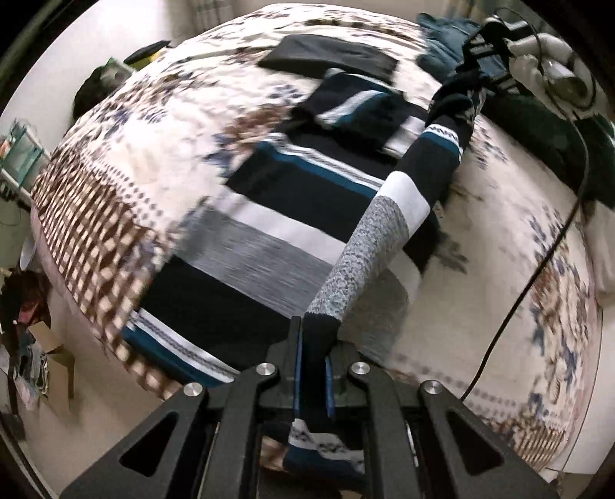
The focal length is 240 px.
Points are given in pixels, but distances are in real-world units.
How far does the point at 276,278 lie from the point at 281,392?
17.5 centimetres

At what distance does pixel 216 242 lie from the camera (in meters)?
0.254

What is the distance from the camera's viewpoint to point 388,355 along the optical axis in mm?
228

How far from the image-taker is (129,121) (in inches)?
14.36

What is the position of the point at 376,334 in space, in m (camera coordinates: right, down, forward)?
(0.071, 0.074, 0.227)

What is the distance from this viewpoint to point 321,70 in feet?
1.255

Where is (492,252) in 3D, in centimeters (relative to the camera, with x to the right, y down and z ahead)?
(28.5, -1.5, 28.2)

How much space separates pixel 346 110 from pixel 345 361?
37.7 centimetres

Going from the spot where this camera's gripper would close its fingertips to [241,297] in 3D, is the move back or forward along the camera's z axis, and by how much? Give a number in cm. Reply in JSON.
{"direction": "forward", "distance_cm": 10.5}

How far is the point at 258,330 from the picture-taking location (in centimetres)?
22.3

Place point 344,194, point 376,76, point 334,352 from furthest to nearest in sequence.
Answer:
point 376,76 > point 344,194 > point 334,352

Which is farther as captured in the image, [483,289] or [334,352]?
[483,289]

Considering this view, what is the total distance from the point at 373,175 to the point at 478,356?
0.281 meters

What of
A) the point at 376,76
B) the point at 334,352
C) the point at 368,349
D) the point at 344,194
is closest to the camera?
the point at 334,352

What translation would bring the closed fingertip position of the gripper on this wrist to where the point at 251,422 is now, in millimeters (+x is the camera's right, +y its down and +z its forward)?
(-15, 10, -78)

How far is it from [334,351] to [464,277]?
0.262m

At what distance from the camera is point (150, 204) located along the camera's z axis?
284 mm

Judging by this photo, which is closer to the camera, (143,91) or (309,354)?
(309,354)

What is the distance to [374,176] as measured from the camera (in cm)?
29.4

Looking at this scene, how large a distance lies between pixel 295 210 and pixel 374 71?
37.9 cm

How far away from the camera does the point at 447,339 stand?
0.771 ft

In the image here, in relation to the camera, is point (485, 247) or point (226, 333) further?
point (485, 247)

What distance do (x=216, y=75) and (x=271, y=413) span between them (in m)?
0.662

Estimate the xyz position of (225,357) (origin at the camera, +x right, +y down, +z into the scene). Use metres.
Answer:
(-0.083, 0.097, 0.215)

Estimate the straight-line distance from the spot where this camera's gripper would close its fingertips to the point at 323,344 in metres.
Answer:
0.033

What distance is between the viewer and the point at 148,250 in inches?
10.14

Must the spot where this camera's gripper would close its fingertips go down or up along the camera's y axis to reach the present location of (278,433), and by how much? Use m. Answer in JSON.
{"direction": "down", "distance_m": 0.137}
